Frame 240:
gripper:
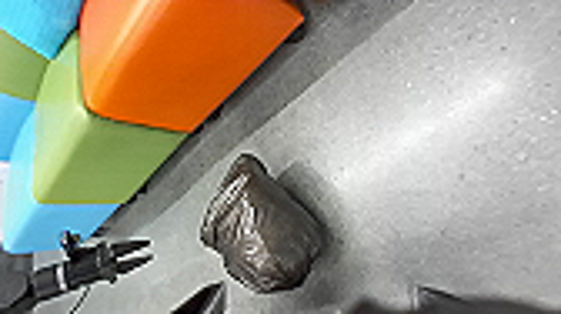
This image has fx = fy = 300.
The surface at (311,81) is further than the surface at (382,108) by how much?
145 millimetres farther.
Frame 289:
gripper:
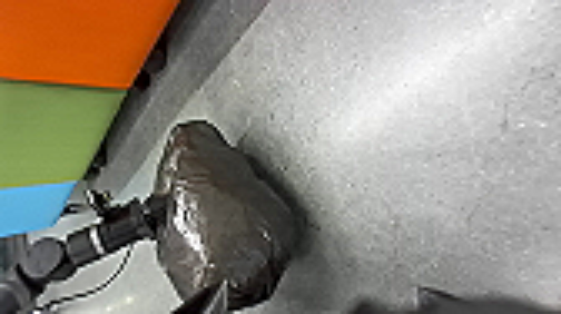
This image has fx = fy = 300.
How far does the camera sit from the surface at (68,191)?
Approximately 1259 millimetres.
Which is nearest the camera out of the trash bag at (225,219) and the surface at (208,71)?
The nearer one is the trash bag at (225,219).
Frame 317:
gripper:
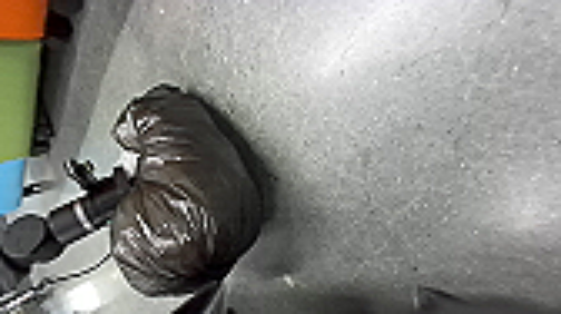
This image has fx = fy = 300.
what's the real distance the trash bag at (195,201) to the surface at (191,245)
Around 53 millimetres.
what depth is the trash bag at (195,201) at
Around 340 millimetres.
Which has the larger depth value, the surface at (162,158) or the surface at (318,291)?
That's the surface at (318,291).
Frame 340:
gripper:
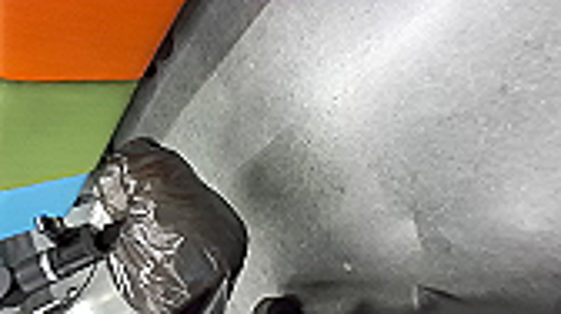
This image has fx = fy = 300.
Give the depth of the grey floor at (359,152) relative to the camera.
The depth is 590 millimetres.
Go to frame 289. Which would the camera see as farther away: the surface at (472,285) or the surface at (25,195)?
The surface at (25,195), by depth.
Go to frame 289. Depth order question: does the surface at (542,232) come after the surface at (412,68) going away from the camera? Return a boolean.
false
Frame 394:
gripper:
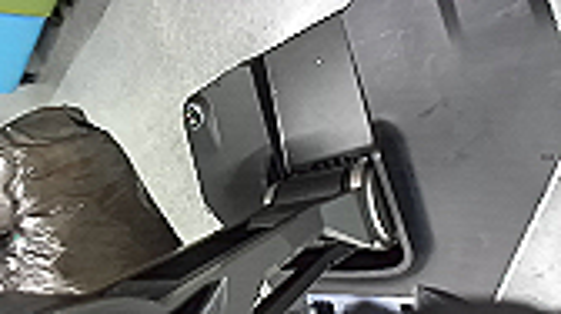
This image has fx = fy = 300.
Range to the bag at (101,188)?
336 millimetres, roughly.
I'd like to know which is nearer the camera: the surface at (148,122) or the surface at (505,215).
The closer one is the surface at (505,215).
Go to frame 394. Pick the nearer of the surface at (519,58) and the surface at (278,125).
The surface at (519,58) is in front.
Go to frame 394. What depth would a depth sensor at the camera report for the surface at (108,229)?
Estimated at 330 millimetres.
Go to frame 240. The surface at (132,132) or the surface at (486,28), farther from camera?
Looks like the surface at (132,132).
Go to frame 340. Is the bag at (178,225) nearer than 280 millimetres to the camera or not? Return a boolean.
false
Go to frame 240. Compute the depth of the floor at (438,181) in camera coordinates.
It's about 642 millimetres away.
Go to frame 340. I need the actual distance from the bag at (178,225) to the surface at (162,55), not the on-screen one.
It's about 610 millimetres.
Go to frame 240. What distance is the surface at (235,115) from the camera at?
That's 1102 millimetres.
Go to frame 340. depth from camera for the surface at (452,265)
518 millimetres, roughly.
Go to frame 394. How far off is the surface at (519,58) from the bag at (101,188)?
About 501 millimetres apart.
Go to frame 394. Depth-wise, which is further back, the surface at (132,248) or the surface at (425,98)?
The surface at (425,98), I'd say.
